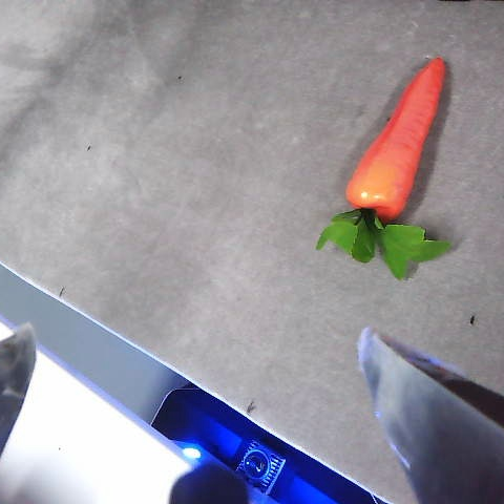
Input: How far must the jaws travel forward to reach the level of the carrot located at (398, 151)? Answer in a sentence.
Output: In the gripper's forward direction, the gap from the tips to the carrot located at (398, 151) measures 0.230 metres.
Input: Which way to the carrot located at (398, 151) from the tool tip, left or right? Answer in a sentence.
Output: Compared with the jaws, the carrot located at (398, 151) is off to the right.
